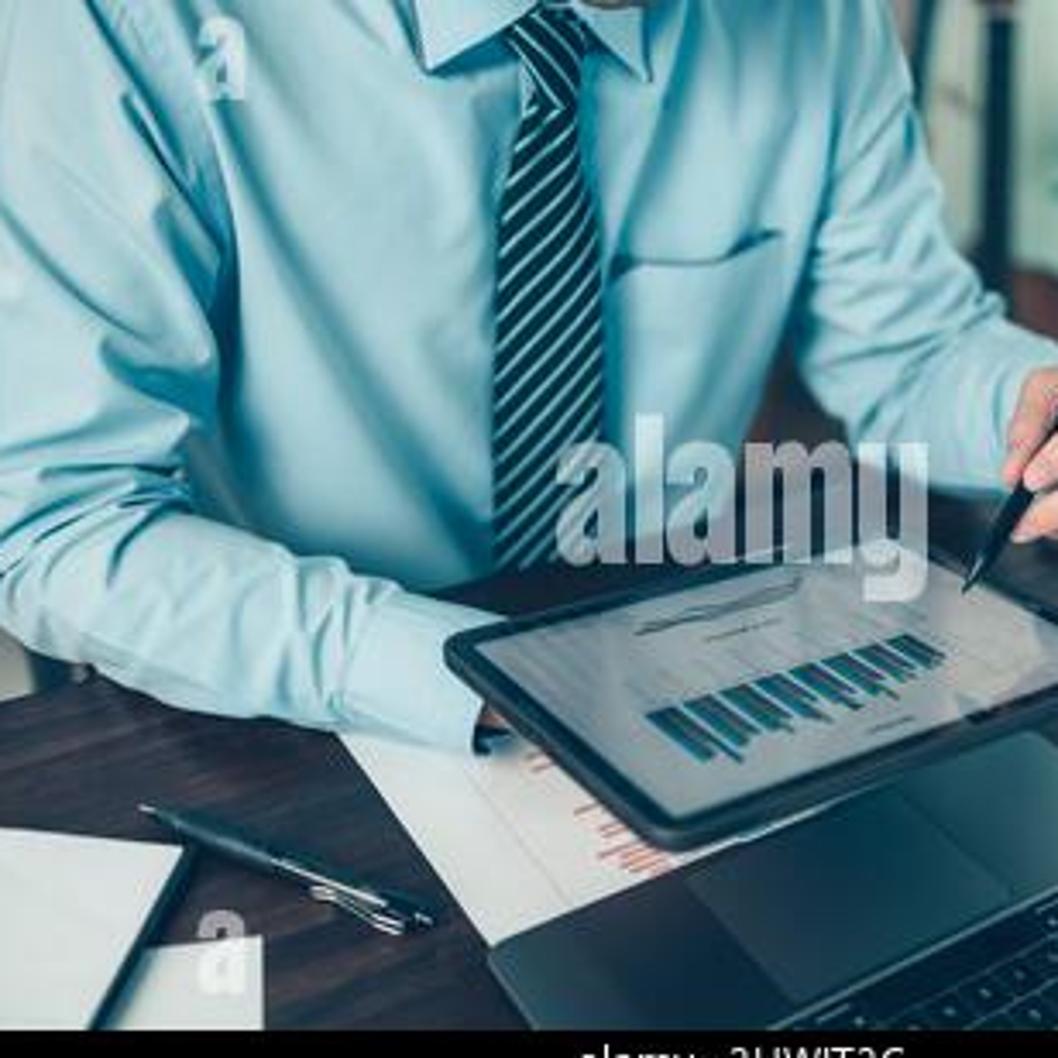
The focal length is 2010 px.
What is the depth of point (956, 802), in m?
0.755
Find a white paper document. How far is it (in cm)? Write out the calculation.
Position in the image: (510, 833)
Edges: (345, 743), (637, 884)
Size in the image = √((637 - 345)² + (884 - 743)²) = 324 px
Actual size ≈ 11.7 cm
Depth = focal length · actual size / size in the image = 2010 · 11.7 / 324 = 72.6 cm
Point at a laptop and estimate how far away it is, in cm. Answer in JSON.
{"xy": [939, 925], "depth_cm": 68.7}
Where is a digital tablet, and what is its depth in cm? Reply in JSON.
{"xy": [778, 685], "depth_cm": 70.7}
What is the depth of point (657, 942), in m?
0.677
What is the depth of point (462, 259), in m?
0.925
